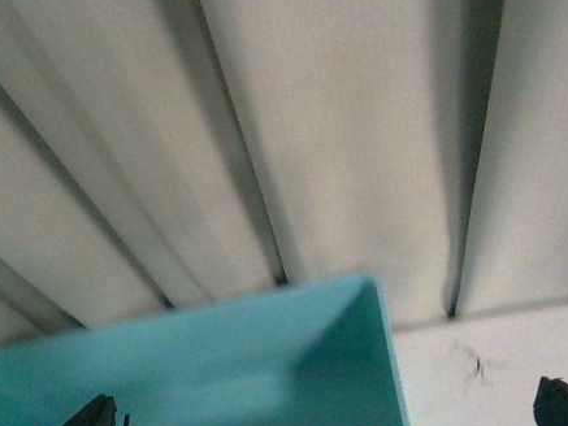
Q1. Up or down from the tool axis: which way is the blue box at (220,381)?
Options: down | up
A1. down

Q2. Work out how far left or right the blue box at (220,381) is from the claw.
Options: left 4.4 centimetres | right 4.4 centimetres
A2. left 4.4 centimetres

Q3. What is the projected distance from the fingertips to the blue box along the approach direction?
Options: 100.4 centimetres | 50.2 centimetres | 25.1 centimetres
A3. 25.1 centimetres

